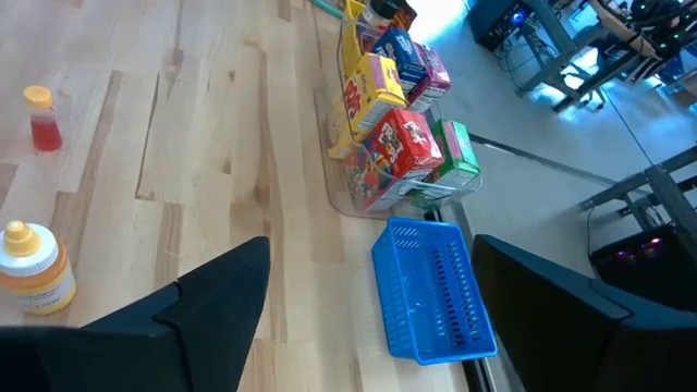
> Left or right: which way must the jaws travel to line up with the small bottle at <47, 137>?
Left.
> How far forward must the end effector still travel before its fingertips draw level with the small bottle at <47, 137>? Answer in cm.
20.5 cm.
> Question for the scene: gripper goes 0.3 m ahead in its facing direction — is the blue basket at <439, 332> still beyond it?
No.
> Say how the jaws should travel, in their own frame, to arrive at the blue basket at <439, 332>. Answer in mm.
Right: 99 mm; down: 247 mm; forward: 241 mm.
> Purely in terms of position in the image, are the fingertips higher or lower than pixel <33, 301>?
Higher.
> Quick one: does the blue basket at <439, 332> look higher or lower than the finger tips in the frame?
Lower.
